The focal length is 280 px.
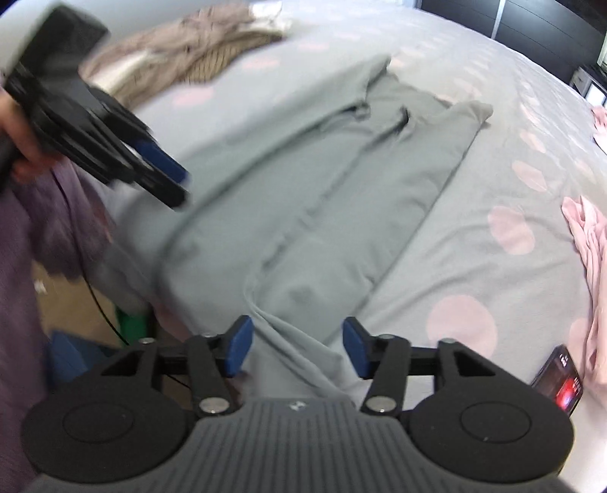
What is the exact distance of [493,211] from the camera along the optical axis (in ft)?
0.87

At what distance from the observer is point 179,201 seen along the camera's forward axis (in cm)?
20.5

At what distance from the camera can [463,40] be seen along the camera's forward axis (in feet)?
2.34

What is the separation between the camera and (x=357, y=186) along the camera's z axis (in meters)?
0.28

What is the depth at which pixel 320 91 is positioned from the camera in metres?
0.39

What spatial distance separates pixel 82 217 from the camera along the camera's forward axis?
28.4 cm

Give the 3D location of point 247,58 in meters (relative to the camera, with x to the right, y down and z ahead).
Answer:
(-0.110, -0.414, 0.486)

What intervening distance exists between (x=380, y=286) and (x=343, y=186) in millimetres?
113

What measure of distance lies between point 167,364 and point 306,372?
0.438 ft

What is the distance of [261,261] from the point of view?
241 mm

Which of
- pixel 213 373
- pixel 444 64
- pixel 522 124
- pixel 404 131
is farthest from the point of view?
pixel 444 64

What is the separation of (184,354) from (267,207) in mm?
204

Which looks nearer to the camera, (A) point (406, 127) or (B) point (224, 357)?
(B) point (224, 357)

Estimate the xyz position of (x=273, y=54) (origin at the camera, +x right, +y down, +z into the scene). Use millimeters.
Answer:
(-55, -423, 491)

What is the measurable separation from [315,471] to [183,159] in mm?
352

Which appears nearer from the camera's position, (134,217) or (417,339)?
(417,339)

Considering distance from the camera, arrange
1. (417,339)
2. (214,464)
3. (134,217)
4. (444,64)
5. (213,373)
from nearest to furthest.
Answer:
(214,464)
(213,373)
(417,339)
(134,217)
(444,64)

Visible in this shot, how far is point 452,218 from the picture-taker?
0.26 meters

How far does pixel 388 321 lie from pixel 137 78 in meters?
0.62

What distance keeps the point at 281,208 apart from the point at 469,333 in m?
0.21

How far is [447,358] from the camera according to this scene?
7.6 centimetres

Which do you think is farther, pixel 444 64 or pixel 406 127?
pixel 444 64

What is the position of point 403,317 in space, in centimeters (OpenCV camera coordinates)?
(8.2, 4.9, 21.2)
